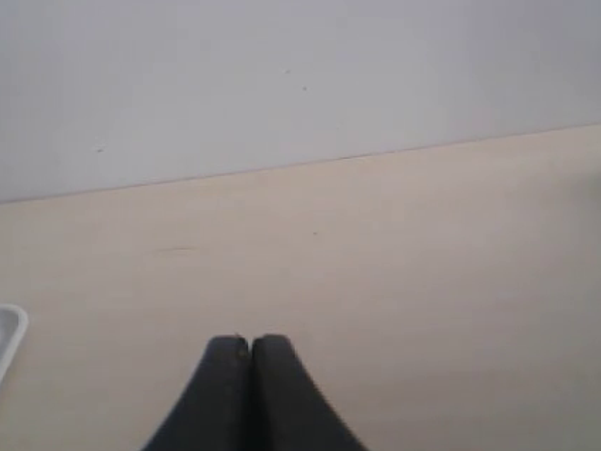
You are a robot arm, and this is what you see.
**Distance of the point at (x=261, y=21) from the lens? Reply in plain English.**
The point at (x=261, y=21) lies at roughly 0.625 m from the camera.

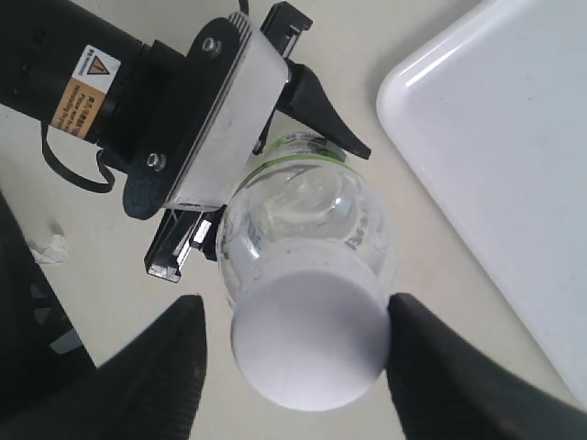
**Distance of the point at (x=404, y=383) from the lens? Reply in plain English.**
The point at (x=404, y=383) lies at roughly 0.104 m from the camera.

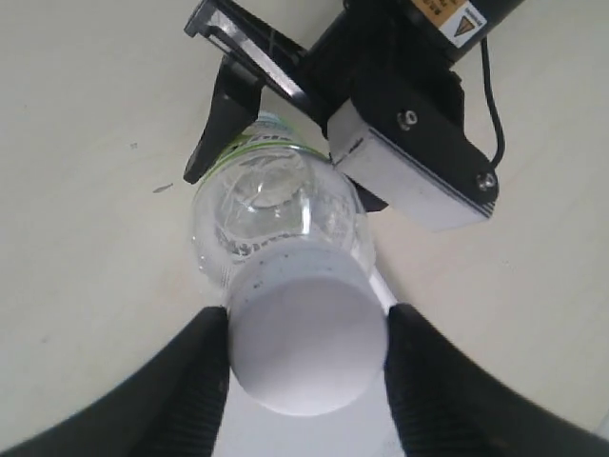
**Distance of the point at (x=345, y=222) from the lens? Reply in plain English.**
The point at (x=345, y=222) lies at roughly 0.174 m from the camera.

